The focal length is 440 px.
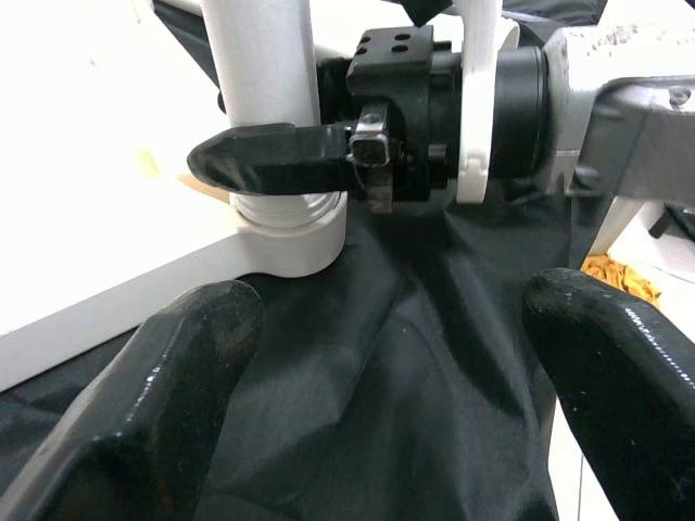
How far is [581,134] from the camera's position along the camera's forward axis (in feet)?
0.42

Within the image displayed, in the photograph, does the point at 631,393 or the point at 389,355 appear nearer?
the point at 631,393

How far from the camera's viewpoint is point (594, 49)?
0.12 metres

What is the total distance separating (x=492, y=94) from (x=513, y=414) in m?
0.12

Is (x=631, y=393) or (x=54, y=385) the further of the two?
(x=54, y=385)

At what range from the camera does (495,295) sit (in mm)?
206

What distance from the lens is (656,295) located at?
0.89 m

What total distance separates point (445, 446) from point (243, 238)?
122mm

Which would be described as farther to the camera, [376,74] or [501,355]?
[501,355]

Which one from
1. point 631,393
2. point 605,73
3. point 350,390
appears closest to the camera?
point 631,393

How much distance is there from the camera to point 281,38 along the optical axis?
0.448 feet

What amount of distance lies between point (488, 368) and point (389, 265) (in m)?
0.07

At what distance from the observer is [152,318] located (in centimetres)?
7.7

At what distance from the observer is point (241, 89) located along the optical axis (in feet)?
0.48

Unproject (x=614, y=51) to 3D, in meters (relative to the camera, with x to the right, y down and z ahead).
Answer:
(0.072, -0.057, 0.120)

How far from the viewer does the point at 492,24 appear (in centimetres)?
11.9

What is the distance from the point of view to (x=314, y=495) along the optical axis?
15.5 cm

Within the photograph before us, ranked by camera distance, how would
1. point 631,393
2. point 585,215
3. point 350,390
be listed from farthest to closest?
1. point 585,215
2. point 350,390
3. point 631,393

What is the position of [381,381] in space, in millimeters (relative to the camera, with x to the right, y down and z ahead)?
(13, 50, 183)

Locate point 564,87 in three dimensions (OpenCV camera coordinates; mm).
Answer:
(60, -49, 123)

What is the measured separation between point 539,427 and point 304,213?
5.03 inches

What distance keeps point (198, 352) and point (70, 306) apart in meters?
0.14

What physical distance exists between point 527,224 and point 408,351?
3.94 inches
